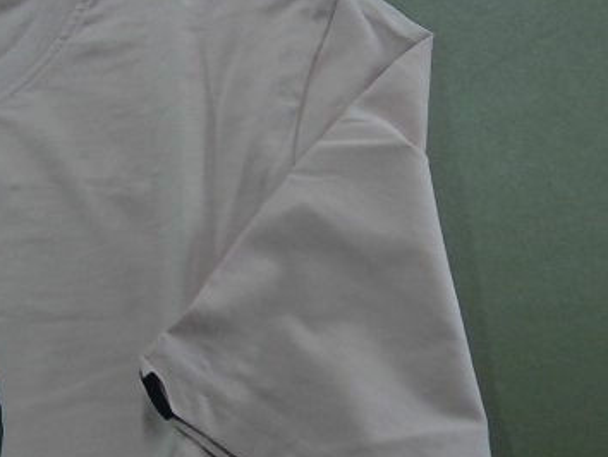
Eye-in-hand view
camera-to-spot at pixel (x=526, y=38) distance = 0.33 m
lens-to-spot at pixel (x=483, y=347) distance = 0.29 m
the spot at pixel (x=605, y=255) camera depth = 0.29 m
distance from the spot at pixel (x=201, y=220) to the spot at pixel (x=206, y=57) = 0.08 m
true distance the spot at pixel (x=526, y=38) to the spot at pixel (x=462, y=437) = 0.16 m
the spot at pixel (x=462, y=437) distance to camera = 0.26 m
depth of the spot at pixel (x=206, y=57) = 0.34 m
